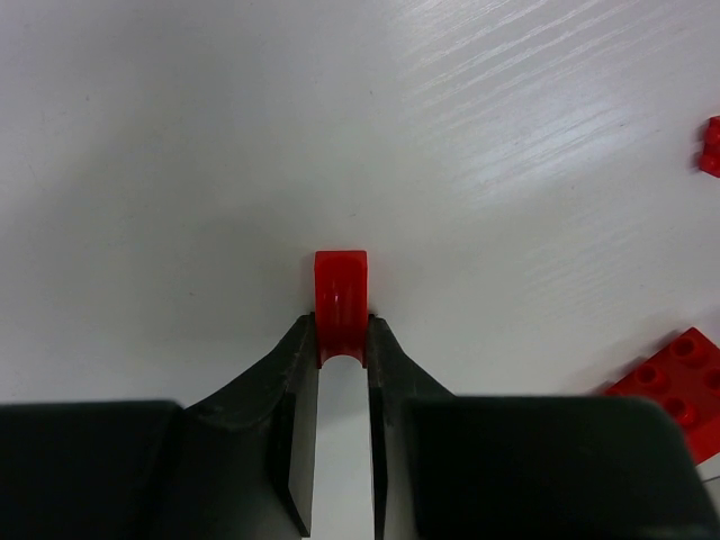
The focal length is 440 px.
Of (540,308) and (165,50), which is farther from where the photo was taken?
(540,308)

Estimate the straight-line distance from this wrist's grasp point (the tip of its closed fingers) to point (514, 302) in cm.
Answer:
5.9

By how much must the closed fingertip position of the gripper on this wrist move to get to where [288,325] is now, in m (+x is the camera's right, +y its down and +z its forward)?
(-0.019, 0.000, 0.001)

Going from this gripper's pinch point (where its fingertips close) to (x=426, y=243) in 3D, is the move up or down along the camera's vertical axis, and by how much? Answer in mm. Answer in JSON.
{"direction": "up", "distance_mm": 27}

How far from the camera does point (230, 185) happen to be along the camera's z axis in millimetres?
123

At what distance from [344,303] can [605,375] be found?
0.113m

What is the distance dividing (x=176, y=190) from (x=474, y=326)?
0.106 meters

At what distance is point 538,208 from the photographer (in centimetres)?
13.3

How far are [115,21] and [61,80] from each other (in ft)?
0.067

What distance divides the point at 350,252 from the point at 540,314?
0.239ft

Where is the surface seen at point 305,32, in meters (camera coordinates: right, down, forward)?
(-0.014, -0.057, 0.105)

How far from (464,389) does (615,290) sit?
6.6 centimetres

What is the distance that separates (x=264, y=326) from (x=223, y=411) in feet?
0.258

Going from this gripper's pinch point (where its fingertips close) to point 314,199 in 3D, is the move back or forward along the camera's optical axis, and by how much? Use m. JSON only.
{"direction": "back", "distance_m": 0.022}

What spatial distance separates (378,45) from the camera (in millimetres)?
107

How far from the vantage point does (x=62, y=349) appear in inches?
5.87

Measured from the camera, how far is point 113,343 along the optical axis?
149 mm

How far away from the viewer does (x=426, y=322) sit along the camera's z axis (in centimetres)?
15.4

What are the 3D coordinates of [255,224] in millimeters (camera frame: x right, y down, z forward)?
(-32, -14, 130)

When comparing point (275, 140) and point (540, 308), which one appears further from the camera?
point (540, 308)

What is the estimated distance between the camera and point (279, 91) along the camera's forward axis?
11.1cm

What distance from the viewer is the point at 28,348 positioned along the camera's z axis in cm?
14.8

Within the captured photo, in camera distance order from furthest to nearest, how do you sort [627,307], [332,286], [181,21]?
[627,307], [332,286], [181,21]

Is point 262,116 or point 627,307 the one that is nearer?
point 262,116

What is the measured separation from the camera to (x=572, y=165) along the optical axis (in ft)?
0.416

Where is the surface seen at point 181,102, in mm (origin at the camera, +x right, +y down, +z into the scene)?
(-46, -42, 111)

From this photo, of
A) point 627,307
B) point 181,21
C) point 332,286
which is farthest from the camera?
point 627,307
